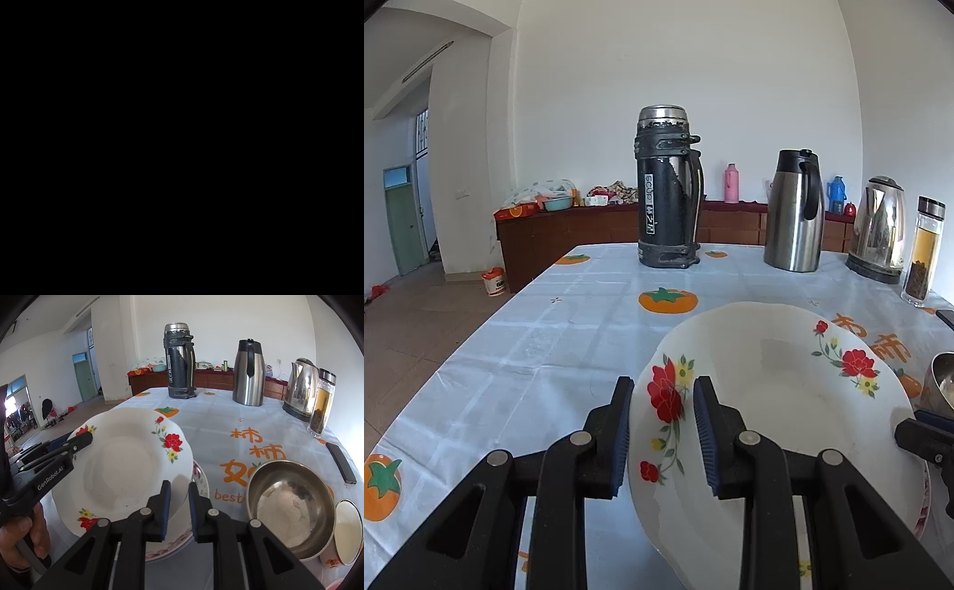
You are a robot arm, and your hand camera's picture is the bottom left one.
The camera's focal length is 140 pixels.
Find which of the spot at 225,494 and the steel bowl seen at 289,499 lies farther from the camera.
The spot at 225,494, by depth.

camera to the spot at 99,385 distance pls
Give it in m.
It's roughly 4.973 metres from the lens.

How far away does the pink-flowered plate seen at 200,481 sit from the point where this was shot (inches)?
Its depth is about 6.3 inches.

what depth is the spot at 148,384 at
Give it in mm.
It's roughly 2373 millimetres from the lens.

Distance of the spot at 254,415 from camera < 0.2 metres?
no

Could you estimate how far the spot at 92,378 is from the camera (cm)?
Looks like 474.3 centimetres.

